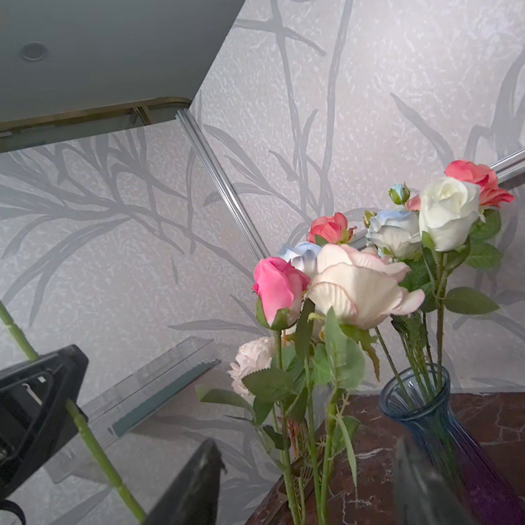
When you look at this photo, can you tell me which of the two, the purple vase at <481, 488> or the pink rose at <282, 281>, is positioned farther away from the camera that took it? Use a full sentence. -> Between the purple vase at <481, 488> and the pink rose at <282, 281>, the more distant from the lens is the purple vase.
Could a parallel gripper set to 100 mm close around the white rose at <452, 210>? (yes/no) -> yes
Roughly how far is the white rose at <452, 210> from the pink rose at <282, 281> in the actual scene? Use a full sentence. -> The white rose at <452, 210> and the pink rose at <282, 281> are 147 mm apart.
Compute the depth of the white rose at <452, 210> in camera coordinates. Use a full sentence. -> In this image, the depth of the white rose at <452, 210> is roughly 268 mm.
